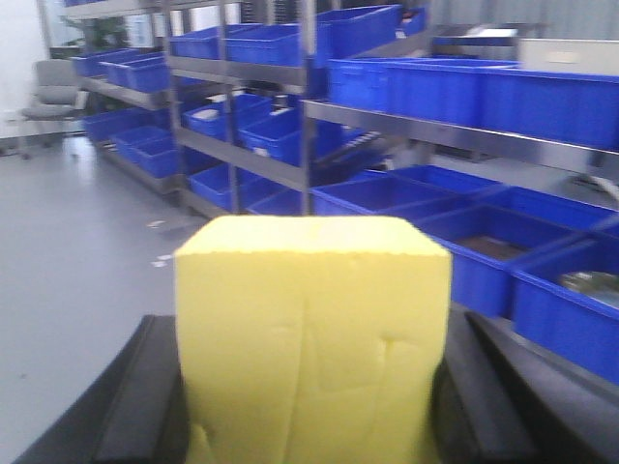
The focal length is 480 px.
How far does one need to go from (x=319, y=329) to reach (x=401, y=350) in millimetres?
16

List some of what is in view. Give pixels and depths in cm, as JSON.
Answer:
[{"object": "yellow foam block", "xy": [312, 338], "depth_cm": 8.7}]

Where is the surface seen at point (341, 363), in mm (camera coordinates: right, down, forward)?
(6, 28, 88)

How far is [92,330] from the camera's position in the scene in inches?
77.67

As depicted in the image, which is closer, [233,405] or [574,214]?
[233,405]

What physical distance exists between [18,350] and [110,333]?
329 millimetres

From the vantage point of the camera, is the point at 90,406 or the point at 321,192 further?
the point at 321,192

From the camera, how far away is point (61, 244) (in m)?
2.783

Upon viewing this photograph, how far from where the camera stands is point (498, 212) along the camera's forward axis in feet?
5.199

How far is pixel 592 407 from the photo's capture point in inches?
2.96

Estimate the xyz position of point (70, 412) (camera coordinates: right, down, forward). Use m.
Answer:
(-0.040, 0.033, 0.080)

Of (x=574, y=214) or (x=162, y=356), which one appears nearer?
(x=162, y=356)

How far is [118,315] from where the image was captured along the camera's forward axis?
6.801 ft

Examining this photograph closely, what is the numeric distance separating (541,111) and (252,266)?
1201 mm

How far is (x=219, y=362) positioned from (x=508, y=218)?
1.625 meters

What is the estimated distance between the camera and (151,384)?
8.5 cm

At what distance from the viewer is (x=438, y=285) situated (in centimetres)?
8.8

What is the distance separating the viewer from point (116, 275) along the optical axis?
95.41 inches
